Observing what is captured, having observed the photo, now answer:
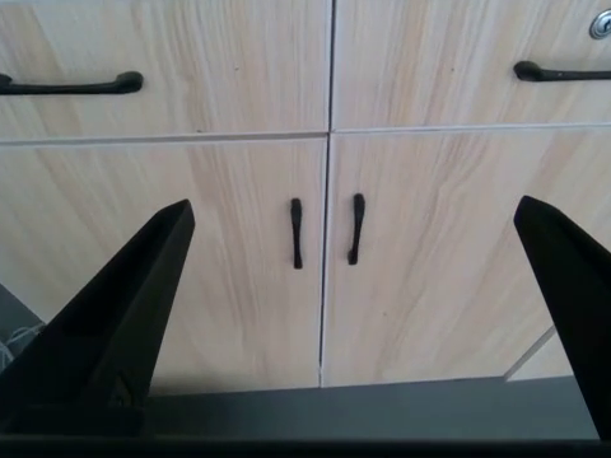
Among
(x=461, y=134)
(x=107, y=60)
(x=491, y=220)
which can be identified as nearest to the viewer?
(x=107, y=60)

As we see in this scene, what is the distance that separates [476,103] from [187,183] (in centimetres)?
29.9

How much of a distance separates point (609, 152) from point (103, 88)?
0.527 meters

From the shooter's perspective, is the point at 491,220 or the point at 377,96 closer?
the point at 377,96

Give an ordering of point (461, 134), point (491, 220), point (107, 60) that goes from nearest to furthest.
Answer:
point (107, 60), point (461, 134), point (491, 220)

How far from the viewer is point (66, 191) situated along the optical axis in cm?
44.3

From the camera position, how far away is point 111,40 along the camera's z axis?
30.8 cm

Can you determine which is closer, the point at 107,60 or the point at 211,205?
the point at 107,60

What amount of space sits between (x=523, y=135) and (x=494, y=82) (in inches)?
3.67

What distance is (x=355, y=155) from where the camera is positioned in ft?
1.406

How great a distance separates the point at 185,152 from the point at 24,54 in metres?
0.140

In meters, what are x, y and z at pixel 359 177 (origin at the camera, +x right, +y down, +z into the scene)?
(0.059, -0.056, 0.455)

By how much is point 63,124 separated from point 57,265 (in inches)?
11.07

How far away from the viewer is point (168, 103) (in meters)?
0.357

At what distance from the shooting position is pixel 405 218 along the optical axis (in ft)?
1.738

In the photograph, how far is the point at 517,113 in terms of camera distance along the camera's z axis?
0.402 metres

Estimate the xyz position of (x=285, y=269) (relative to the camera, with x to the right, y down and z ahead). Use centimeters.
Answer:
(-2.9, 5.9, 61.1)

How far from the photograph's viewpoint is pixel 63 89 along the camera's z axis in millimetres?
328

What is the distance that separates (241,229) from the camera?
52.3 cm

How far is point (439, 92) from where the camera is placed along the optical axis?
0.372m

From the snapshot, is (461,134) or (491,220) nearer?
(461,134)

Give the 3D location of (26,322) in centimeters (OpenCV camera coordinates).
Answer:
(-76.7, 25.8, 117.6)

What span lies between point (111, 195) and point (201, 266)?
177 mm
